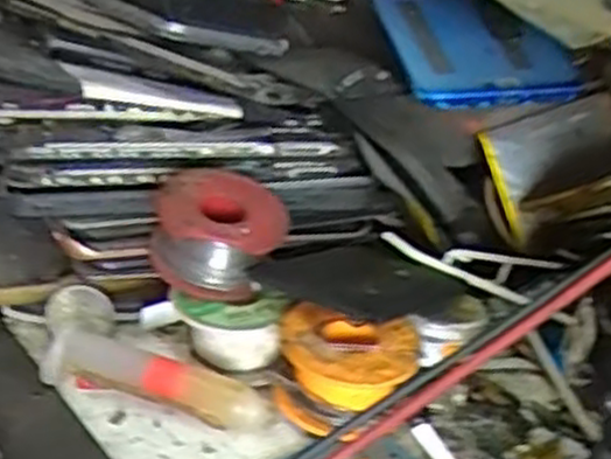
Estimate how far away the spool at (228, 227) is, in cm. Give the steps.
Edge pixels: (151, 235), (287, 235)
Real span ≈ 5.6 cm
Span in the image = 287 - 151 = 136 px
Focal length ≈ 870 px
Depth = focal length * real span / span in the image = 870 * 5.6 / 136 = 35.8 cm
